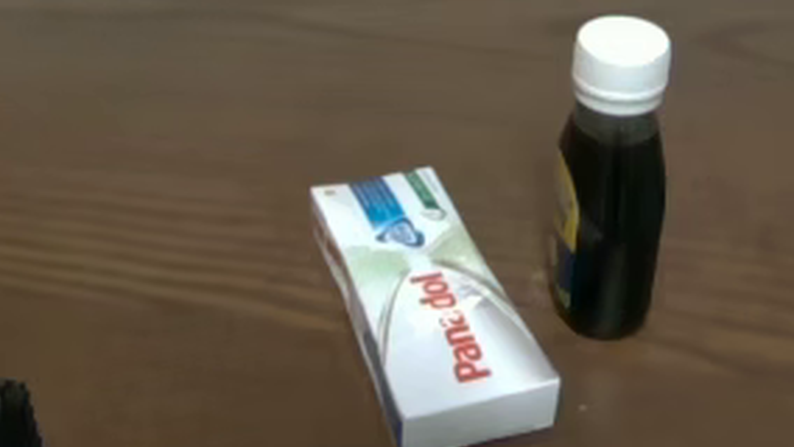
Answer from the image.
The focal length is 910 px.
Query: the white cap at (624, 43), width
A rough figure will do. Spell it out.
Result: twenty-eight millimetres
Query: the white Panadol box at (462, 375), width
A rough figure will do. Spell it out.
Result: forty-nine millimetres
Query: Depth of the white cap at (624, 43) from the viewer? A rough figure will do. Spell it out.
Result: two hundred seventy-seven millimetres
